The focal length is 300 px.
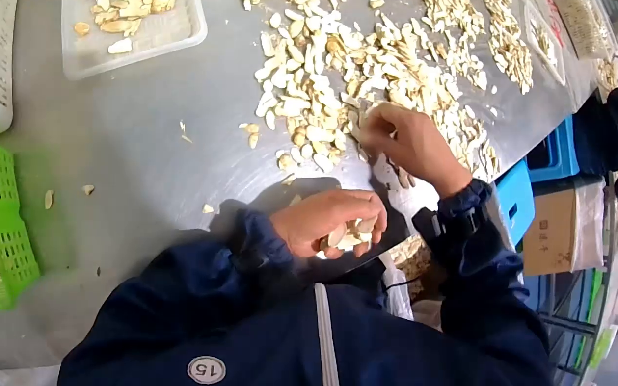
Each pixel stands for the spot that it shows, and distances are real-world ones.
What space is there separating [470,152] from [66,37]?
0.692m

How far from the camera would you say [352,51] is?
43.0cm

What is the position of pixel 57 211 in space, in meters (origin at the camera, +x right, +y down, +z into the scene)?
(-0.339, 0.036, 0.306)

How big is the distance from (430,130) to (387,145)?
61 millimetres

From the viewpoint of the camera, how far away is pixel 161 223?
346 millimetres

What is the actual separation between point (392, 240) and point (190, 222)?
0.300 meters

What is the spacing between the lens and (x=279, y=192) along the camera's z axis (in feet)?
1.301

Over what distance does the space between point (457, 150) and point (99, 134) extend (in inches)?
22.24

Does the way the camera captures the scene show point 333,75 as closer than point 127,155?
No

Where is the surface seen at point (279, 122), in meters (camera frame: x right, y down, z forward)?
(-0.038, -0.093, 0.395)

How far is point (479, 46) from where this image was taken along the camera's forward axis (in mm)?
550

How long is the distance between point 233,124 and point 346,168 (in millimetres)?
168

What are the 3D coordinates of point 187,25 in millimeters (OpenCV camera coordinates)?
(-163, -228, 342)

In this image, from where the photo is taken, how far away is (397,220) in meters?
0.461

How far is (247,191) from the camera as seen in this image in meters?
0.382

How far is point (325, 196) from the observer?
0.345 m

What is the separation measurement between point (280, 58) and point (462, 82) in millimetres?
373

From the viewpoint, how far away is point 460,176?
34.9 centimetres

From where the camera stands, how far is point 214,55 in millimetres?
365
